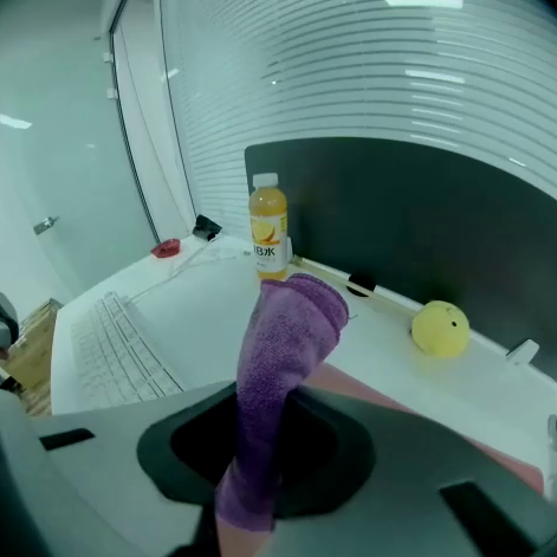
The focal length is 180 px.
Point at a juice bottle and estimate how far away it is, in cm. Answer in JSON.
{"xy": [266, 200], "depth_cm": 26.5}
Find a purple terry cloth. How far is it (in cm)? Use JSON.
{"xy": [298, 319], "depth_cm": 9.4}
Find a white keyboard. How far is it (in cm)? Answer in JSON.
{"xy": [120, 367], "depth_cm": 20.0}
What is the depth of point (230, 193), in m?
0.478
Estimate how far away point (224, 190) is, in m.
0.487
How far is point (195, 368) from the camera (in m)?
0.233
